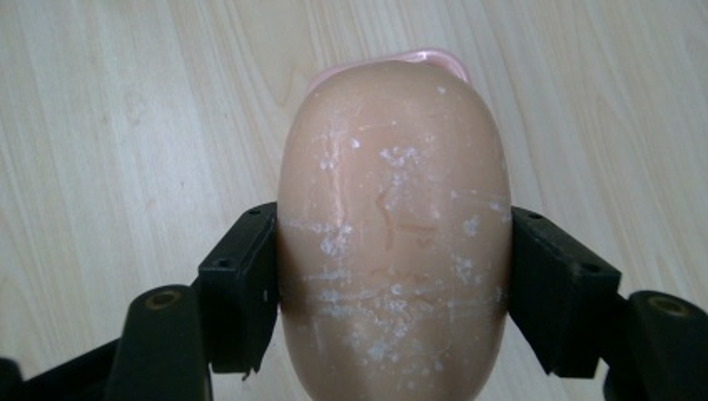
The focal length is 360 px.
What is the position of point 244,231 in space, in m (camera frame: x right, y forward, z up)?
(-0.024, 0.079, -0.007)

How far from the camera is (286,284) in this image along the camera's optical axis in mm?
80

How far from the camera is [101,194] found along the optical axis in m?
0.202

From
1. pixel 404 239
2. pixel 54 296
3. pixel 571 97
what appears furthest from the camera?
pixel 571 97

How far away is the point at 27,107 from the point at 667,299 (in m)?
0.286

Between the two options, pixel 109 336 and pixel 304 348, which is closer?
pixel 304 348

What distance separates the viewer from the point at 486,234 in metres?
0.075

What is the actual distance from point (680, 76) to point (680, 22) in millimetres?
34

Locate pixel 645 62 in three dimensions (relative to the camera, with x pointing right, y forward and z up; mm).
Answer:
(181, 223, 85)

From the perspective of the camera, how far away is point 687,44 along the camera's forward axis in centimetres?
22.5

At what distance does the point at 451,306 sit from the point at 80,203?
215mm

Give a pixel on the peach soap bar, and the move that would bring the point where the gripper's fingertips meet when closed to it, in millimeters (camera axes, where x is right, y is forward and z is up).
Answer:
(393,233), offset (-1, -42, 0)

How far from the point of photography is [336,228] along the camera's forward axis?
72 mm

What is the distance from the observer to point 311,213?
2.91 inches

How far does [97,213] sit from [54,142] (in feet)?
0.155

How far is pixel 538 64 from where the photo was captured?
0.220 m

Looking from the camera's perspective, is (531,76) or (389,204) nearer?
(389,204)

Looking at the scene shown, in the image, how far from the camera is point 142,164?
20.4 centimetres
